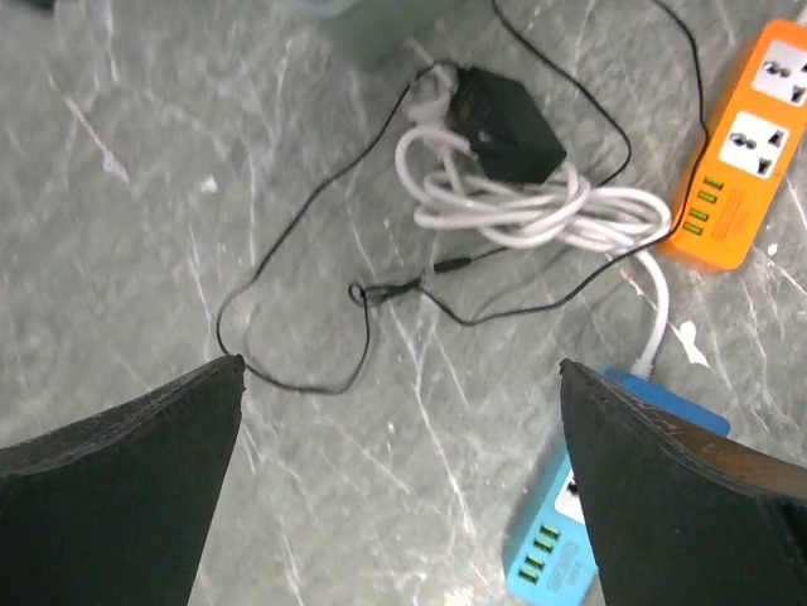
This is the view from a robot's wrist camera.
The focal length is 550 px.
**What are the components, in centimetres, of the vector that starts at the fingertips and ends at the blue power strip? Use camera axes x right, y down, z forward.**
(8.6, 14.2, 19.4)

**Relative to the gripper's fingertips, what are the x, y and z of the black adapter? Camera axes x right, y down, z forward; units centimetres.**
(5.0, -13.1, 17.6)

